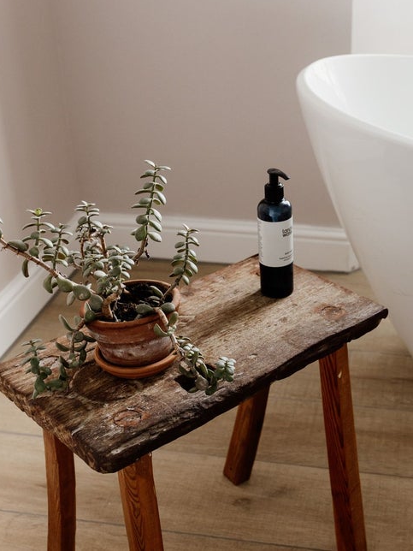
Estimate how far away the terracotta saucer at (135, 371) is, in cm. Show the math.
Opposite edges: (92, 355), (176, 360)
True span ≈ 10.6 cm
Span in pixels = sqrt((176 - 92)^2 + (360 - 355)^2) = 84 px
Focal length ≈ 750 px
Distance from the camera = focal length * true span / span in pixels = 750 * 10.6 / 84 = 94.6 cm
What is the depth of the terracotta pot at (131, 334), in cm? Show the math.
Opposite edges: (85, 325), (162, 325)
True span ≈ 9.4 cm
Span in pixels = 162 - 85 = 77 px
Distance from the camera = focal length * true span / span in pixels = 750 * 9.4 / 77 = 91.6 cm
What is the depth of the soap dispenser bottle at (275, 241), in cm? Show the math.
Opposite edges: (273, 168), (277, 299)
True span ≈ 19.1 cm
Span in pixels = sqrt((277 - 273)^2 + (299 - 168)^2) = 131 px
Distance from the camera = focal length * true span / span in pixels = 750 * 19.1 / 131 = 109.4 cm
